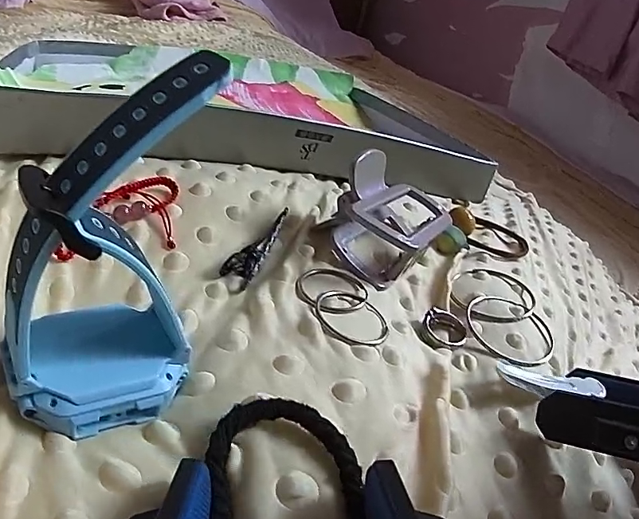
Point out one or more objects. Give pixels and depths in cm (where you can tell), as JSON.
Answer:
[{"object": "blue watch", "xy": [88, 351], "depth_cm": 12.9}, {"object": "black hair tie", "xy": [272, 410]}]

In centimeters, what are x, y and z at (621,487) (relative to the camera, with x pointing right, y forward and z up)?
(12.2, 15.1, -8.2)

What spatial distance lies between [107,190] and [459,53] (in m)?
1.556

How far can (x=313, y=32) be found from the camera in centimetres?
159.9

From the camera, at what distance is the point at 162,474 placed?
0.112 meters

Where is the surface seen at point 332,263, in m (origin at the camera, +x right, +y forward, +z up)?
(0.006, 0.221, -0.002)

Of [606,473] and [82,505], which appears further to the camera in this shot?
[606,473]

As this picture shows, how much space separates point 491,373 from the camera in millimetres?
187

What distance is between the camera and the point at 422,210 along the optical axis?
251 mm

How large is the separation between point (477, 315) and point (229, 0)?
1.319 metres

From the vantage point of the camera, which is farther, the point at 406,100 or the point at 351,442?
the point at 406,100

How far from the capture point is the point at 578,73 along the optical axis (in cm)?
110.7

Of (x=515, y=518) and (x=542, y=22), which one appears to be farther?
(x=542, y=22)

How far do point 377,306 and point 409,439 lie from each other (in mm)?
71

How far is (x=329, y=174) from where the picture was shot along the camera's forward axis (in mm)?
298

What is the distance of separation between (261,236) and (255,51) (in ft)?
2.366

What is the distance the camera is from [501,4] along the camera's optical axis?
1316 millimetres

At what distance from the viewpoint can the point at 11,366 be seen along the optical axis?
11.3 cm
